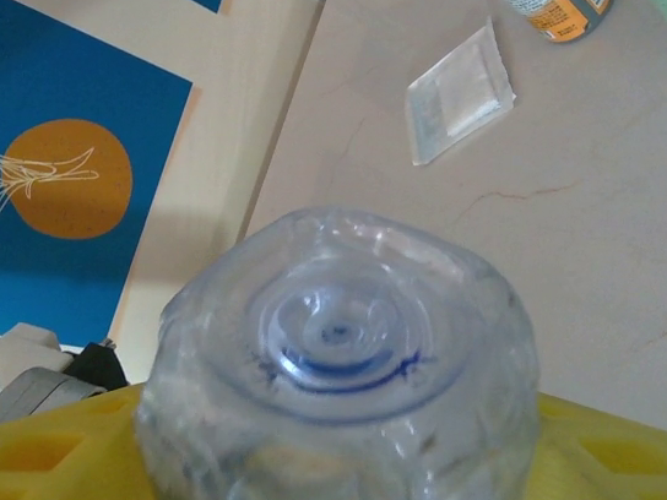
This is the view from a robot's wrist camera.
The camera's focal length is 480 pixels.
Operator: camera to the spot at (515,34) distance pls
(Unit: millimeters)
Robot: The z-distance from the camera to the spot at (515,34) is 387 mm.
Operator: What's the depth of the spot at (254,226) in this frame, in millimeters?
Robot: Measured from the camera, the spot at (254,226) is 694 mm away.
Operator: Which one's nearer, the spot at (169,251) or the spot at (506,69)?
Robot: Looking at the spot at (169,251) and the spot at (506,69), the camera sits closer to the spot at (506,69).
